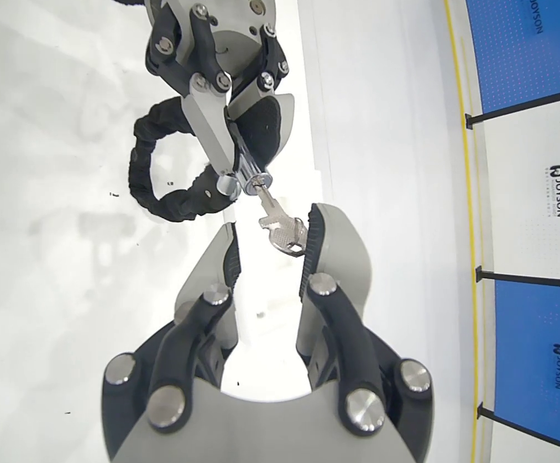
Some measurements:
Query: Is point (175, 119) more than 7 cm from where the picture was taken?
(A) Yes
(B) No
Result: A
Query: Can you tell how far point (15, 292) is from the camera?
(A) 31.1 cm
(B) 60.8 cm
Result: A
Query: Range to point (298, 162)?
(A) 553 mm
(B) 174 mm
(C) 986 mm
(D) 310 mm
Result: A
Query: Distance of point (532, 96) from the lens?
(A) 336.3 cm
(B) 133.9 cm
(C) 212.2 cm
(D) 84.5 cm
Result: C
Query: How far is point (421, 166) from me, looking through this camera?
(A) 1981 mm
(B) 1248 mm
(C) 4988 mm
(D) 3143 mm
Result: A
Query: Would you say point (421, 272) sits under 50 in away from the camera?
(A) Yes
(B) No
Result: B
